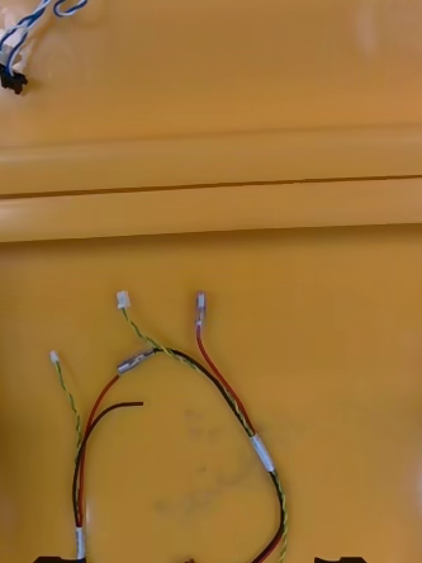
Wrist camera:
sensor-to-point (113, 401) distance:
26cm
point (307, 207) camera distance:
18cm
viewer distance to point (33, 259):
25cm
point (281, 370) depth value:
26cm
range to point (246, 445):
27cm
estimated depth of point (278, 517):
28cm
